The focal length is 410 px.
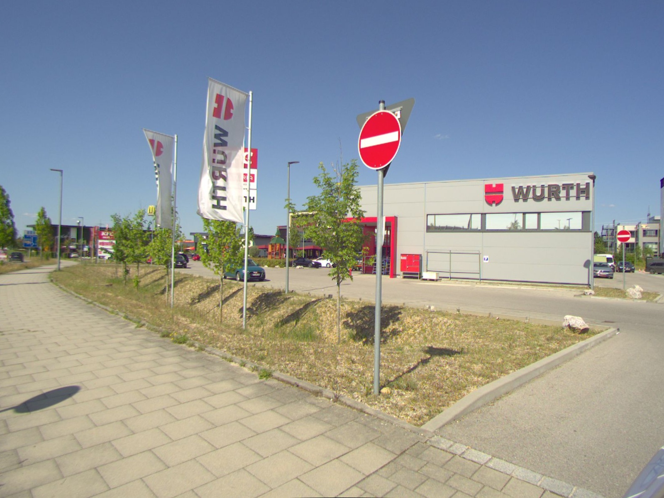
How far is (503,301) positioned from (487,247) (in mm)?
11307

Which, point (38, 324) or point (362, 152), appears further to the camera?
point (38, 324)

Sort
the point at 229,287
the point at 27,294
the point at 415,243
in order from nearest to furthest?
the point at 27,294, the point at 229,287, the point at 415,243

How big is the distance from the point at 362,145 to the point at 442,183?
82.5ft

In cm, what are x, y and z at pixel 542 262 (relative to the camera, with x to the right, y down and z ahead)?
(1309, 78, 2527)

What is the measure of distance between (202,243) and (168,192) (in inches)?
125

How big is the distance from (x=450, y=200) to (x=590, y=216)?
8.41 metres

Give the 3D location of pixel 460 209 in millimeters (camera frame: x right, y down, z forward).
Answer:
(8751, -2575, 27736)

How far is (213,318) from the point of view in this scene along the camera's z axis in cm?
1910

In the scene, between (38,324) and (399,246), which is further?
(399,246)

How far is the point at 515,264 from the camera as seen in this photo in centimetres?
2600

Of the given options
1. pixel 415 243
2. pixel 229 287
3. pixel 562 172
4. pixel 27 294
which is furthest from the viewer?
pixel 415 243

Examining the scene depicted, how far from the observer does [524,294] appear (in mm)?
18752

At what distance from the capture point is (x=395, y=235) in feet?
96.9

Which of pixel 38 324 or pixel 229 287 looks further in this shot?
pixel 229 287

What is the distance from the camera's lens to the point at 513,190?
85.7 ft

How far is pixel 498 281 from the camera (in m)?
25.6

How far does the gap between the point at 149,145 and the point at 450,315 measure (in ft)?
44.3

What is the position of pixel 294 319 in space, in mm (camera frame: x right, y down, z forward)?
(-1415, 2569, 15652)

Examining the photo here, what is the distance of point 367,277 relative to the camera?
2909 centimetres

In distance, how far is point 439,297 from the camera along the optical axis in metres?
17.6

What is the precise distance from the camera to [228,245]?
16.2 metres

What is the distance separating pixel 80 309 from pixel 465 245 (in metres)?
23.3
